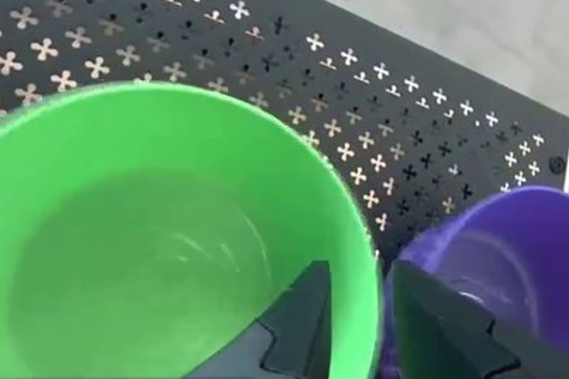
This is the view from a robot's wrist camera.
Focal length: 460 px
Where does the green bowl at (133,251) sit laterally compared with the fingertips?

left by 0.071 m

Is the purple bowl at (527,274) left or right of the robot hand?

right

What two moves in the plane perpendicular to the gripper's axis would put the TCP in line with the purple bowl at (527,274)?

right by 0.083 m, down by 0.047 m

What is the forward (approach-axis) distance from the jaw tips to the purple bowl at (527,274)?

0.092 m

